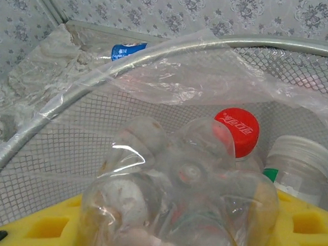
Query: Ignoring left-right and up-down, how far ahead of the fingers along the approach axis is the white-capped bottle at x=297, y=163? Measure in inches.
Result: 1.2 inches
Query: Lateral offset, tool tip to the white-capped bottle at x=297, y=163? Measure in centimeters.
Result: right 6.3 centimeters
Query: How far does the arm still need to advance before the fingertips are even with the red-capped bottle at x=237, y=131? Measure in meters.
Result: 0.053 meters
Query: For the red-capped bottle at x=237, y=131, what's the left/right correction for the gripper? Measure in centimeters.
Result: right 3.6 centimeters
